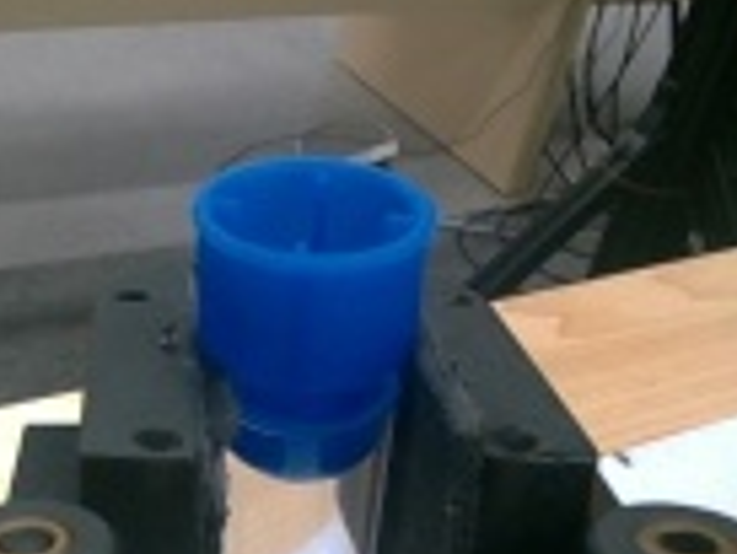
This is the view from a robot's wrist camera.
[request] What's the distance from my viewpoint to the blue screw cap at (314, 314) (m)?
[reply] I'd say 0.089 m.
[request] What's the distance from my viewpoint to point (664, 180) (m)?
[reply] I'd say 1.579 m.
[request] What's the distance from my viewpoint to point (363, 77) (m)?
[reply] I'd say 2.366 m.
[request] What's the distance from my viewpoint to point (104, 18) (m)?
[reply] I'd say 1.533 m.
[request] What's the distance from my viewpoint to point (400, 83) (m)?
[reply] I'd say 2.253 m.
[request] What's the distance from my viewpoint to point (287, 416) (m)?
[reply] I'd say 0.093 m.
